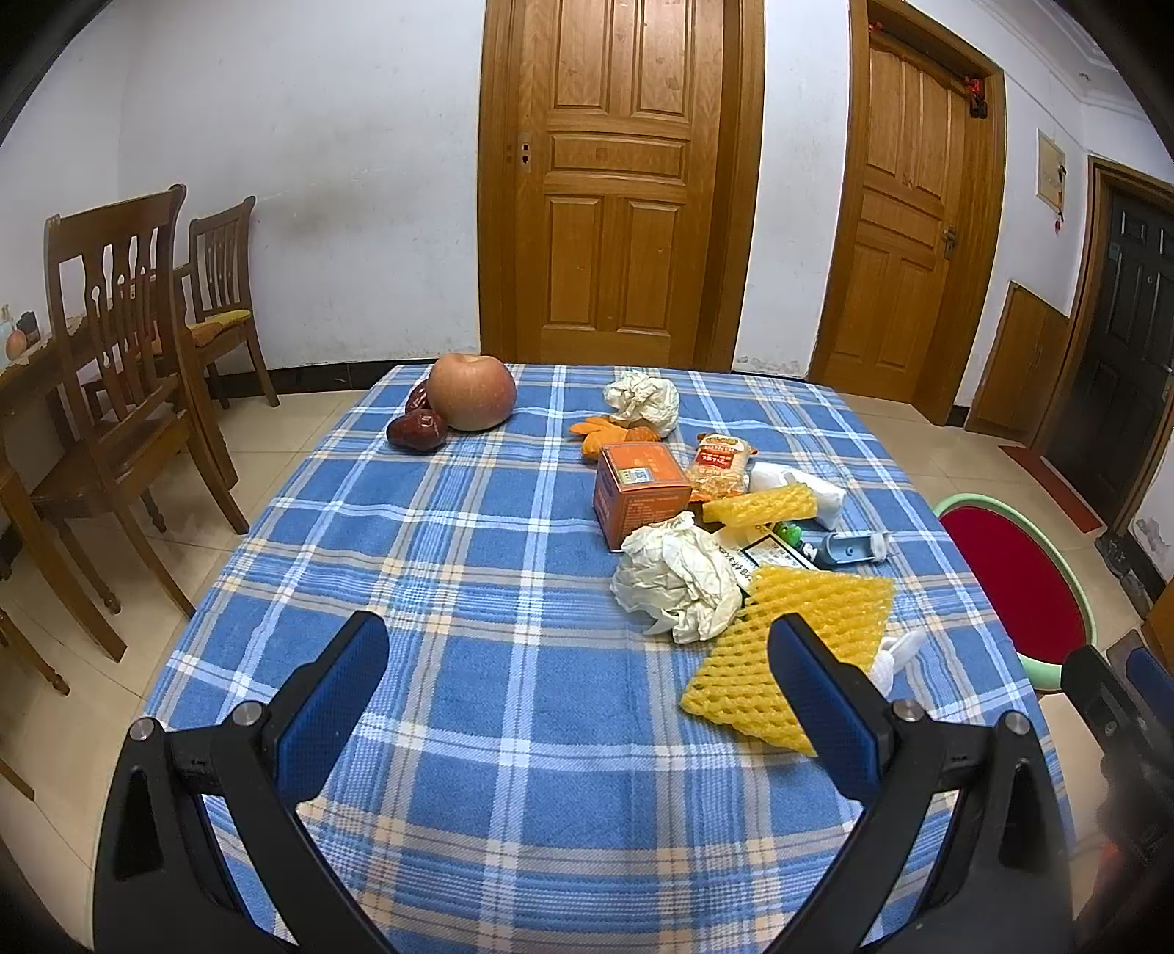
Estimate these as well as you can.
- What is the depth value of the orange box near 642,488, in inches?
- Depth: 9.5 in.
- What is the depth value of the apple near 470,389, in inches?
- Depth: 13.7 in.
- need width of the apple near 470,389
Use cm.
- It's about 7.5 cm across.
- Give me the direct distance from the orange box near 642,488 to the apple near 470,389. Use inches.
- Roughly 7.0 in in a straight line.
